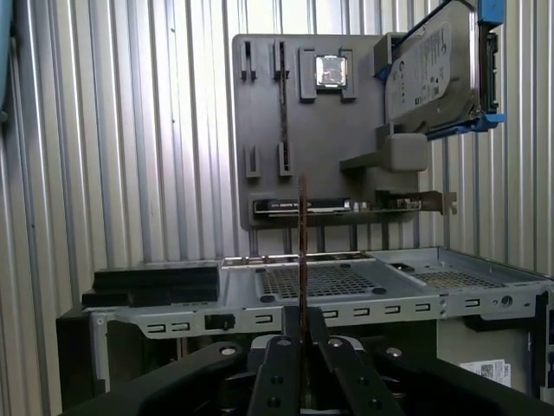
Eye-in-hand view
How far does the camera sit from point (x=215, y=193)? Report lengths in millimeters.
381 mm
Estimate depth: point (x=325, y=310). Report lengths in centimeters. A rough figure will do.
23 cm
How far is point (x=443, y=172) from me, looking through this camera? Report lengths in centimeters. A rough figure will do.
41 cm
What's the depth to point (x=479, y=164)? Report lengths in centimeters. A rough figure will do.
42 cm
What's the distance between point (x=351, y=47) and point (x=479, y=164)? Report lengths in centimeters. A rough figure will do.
21 cm
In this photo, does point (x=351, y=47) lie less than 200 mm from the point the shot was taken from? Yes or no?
no
